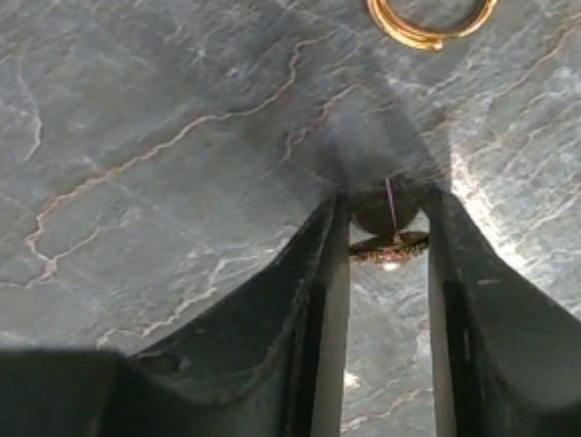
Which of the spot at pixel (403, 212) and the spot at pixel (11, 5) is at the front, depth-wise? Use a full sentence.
Between the spot at pixel (403, 212) and the spot at pixel (11, 5), the one closer to the camera is the spot at pixel (11, 5).

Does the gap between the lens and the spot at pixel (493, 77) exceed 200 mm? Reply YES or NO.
NO

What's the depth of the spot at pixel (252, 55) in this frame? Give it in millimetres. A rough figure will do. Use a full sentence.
The camera is separated from the spot at pixel (252, 55) by 129 mm.

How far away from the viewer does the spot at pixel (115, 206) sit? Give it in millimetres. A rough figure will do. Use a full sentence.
Along the camera's viewing axis, the spot at pixel (115, 206) is 153 mm out.

